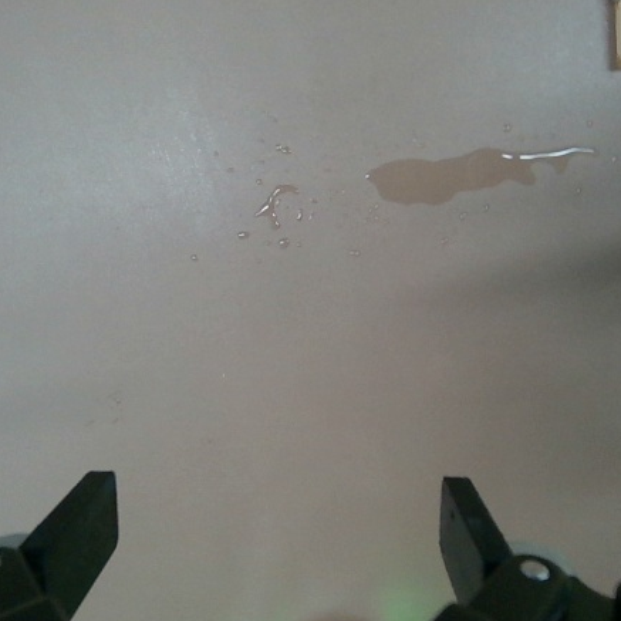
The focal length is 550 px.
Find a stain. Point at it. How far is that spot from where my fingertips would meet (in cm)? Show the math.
Where the fingertips would meet: pixel (279, 507), depth ≈ 16.4 cm
Stain: pixel (412, 179), depth ≈ 55.2 cm
Ahead = object depth − fingertip depth = 55.2 − 16.4 = 38.8 cm
Right of the fingertips ≈ 10.9 cm
Down from the fingertips ≈ -18.1 cm
Distance = √(ahead² + right² + down²) = √(38.8² + 10.9² + (-18.1)²) = 44.2 cm
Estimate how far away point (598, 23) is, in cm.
51.0
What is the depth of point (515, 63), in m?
0.522
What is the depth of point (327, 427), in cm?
61.9
